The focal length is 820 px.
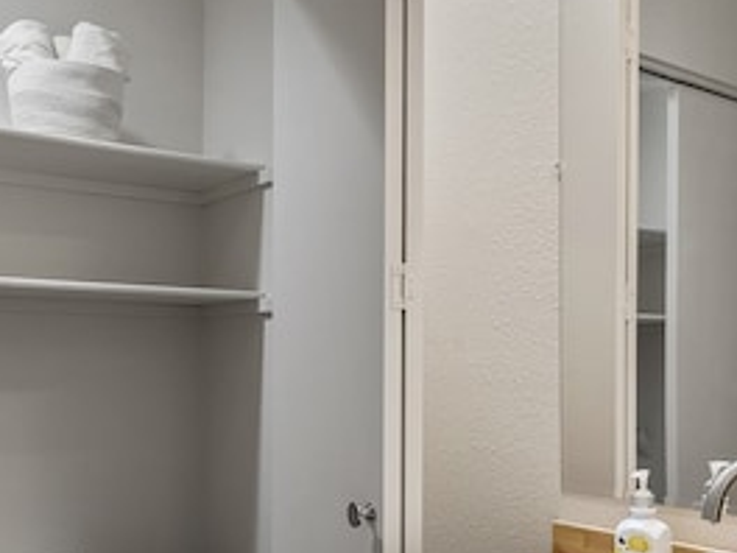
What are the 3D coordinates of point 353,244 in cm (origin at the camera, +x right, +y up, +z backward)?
(-3, 5, -152)

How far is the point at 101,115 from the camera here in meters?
2.28

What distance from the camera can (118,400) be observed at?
2.51 metres

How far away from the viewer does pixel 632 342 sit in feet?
4.86

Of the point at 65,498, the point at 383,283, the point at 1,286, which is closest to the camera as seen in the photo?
the point at 383,283

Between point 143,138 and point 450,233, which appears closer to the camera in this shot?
point 450,233

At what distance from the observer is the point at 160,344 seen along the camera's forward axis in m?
2.62

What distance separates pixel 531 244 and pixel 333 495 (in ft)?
2.02

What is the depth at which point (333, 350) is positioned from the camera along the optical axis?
1.56 meters

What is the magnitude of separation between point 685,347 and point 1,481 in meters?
1.86

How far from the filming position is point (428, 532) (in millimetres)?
1780

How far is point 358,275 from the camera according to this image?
1.50 m

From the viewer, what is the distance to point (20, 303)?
2342 mm

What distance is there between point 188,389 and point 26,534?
686 millimetres

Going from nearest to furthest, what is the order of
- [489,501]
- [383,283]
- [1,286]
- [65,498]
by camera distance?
[383,283]
[489,501]
[1,286]
[65,498]

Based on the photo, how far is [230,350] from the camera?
2566 mm

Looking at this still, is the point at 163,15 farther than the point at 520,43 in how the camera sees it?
Yes

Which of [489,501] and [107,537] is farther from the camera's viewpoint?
[107,537]

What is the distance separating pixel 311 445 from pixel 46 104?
1250 millimetres

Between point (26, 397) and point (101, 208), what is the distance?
24.7 inches

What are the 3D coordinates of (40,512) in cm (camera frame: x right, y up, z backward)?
(-99, -71, -231)

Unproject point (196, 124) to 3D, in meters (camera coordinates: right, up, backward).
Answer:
(-0.58, 0.49, -2.77)

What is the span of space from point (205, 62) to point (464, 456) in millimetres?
1690
